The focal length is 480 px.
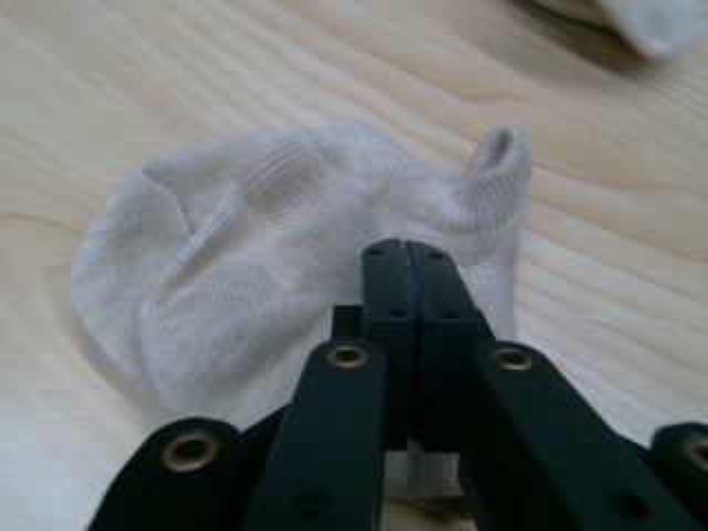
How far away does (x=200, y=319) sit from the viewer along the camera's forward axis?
0.09 metres

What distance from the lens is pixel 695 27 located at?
0.494 ft

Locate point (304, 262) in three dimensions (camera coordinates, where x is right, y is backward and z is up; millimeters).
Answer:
(-10, -97, 1)

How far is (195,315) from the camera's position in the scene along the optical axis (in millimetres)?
90

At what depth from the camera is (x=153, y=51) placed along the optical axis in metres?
0.15

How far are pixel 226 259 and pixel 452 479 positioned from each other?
58 millimetres

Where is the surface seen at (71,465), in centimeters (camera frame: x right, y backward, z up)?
(-5.5, -9.4, -3.9)

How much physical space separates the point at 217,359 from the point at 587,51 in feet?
0.52

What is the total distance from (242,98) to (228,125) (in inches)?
0.43

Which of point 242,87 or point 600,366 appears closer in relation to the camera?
point 600,366

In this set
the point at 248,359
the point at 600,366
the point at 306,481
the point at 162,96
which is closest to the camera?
the point at 306,481

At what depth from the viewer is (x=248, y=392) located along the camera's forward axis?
0.288 ft

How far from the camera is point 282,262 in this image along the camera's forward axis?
0.319 ft

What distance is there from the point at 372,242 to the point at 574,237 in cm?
6.1

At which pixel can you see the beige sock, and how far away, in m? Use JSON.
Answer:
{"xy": [259, 266], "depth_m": 0.096}

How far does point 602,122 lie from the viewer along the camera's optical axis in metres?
0.15

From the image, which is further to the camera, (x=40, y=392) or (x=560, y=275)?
(x=560, y=275)

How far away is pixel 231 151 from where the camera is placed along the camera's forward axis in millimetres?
105
